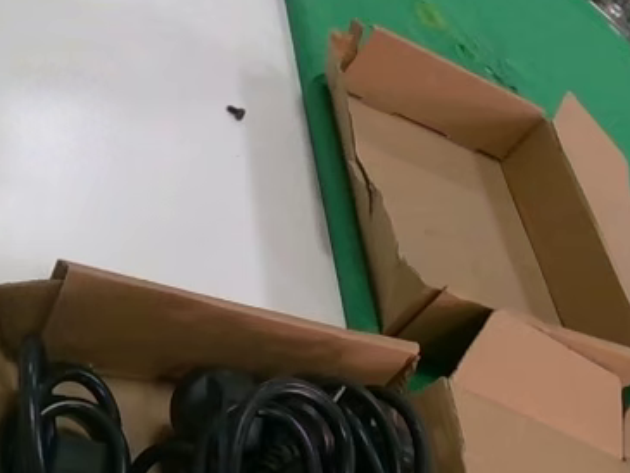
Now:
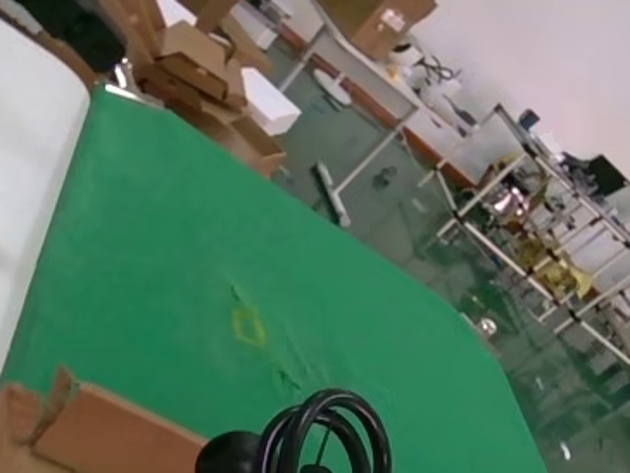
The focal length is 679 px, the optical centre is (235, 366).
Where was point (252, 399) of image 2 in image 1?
hidden
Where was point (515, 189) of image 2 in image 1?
out of view
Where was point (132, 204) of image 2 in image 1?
out of view
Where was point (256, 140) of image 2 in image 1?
out of view
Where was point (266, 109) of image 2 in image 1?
out of view
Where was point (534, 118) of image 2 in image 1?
out of view
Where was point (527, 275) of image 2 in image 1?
out of view
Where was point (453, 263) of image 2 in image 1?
out of view
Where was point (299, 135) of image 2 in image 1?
out of view
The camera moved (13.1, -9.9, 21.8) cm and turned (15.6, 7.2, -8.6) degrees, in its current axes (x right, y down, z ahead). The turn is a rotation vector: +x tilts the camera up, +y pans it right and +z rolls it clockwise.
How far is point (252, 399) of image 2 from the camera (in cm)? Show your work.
Same point in image 1: hidden, so can't triangulate
Estimated depth ≈ 48.9 cm
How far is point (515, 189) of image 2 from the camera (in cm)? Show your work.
Same point in image 1: out of view, so can't triangulate
Estimated depth ≈ 462.0 cm
